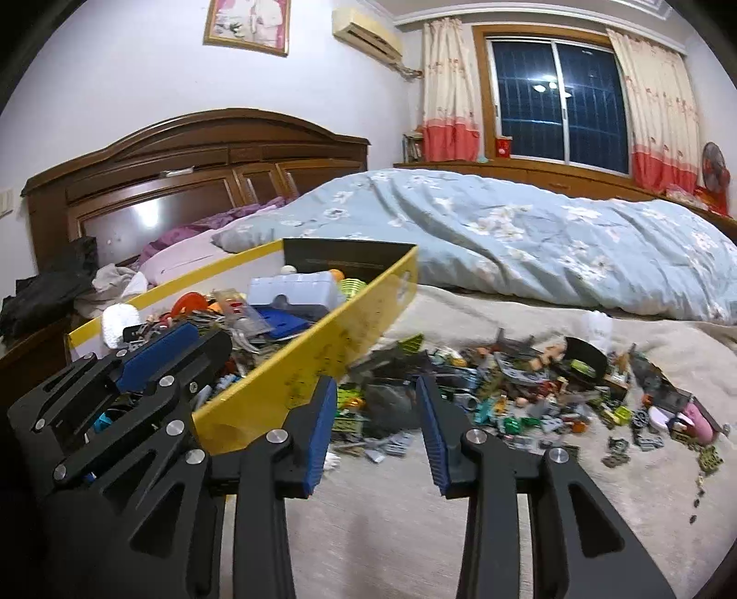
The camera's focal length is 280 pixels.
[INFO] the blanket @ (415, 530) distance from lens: 14 centimeters.
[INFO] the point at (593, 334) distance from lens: 27 centimeters.
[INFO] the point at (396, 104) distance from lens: 213 centimeters.
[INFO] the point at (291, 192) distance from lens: 127 centimeters.
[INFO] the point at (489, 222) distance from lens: 58 centimeters.
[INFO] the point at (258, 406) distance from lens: 18 centimeters.
